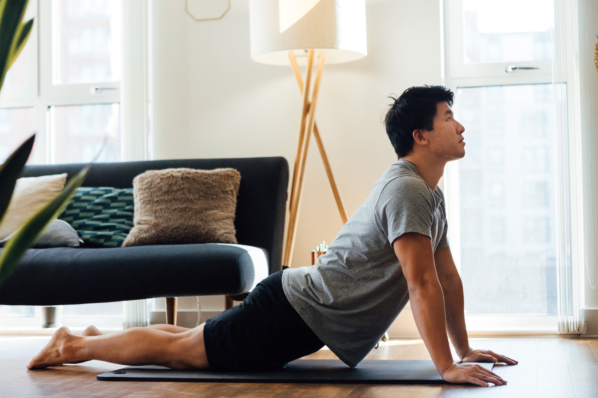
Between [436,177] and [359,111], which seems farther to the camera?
[359,111]

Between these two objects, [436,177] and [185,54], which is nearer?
[436,177]

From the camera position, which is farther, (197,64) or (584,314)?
(197,64)

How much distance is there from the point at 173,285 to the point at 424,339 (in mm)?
1101

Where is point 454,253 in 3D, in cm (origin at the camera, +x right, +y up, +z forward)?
(84, -30, 333)

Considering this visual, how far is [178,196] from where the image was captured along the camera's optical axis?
9.88ft

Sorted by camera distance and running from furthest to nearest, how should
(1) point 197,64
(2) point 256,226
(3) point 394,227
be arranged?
(1) point 197,64
(2) point 256,226
(3) point 394,227

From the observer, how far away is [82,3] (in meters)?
3.98

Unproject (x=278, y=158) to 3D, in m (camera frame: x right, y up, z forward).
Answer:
(-0.11, 0.21, 3.17)

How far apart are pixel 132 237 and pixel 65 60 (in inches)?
65.3

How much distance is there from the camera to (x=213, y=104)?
11.8ft

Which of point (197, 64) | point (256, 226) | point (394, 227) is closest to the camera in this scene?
point (394, 227)

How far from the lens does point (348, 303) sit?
1.80 metres

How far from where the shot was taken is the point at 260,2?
9.78 feet

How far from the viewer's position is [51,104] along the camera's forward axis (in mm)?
3932

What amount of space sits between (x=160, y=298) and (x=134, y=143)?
93cm

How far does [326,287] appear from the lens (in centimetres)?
181

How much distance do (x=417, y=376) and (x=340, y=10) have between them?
181 centimetres

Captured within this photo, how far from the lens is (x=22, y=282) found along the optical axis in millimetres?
2496

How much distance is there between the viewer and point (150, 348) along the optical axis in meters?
1.98

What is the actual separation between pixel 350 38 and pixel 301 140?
0.56 meters

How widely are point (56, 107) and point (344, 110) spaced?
1895mm

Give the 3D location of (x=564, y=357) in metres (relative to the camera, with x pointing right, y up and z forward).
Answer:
(1.01, -0.61, 2.34)
